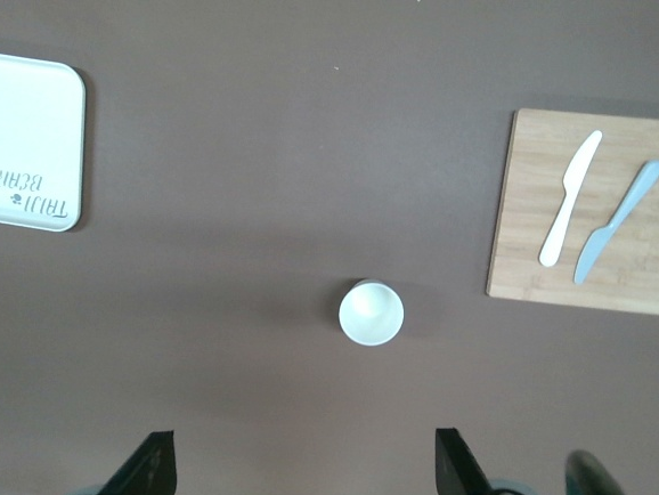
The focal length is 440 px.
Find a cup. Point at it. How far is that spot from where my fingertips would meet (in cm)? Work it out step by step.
Where the fingertips would meet: at (305, 436), depth: about 16.4 cm
Cup: at (371, 310), depth: about 59.0 cm
Forward = object depth - fingertip depth = 59.0 - 16.4 = 42.6 cm
Right of the fingertips: about 6.0 cm
Down from the fingertips: about -1.3 cm
Distance = sqrt(forward^2 + right^2 + down^2) = sqrt(42.6^2 + 6.0^2 + (-1.3)^2) = 43.0 cm
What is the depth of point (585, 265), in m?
0.569
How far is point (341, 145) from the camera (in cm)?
57.2
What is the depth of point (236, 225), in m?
0.601
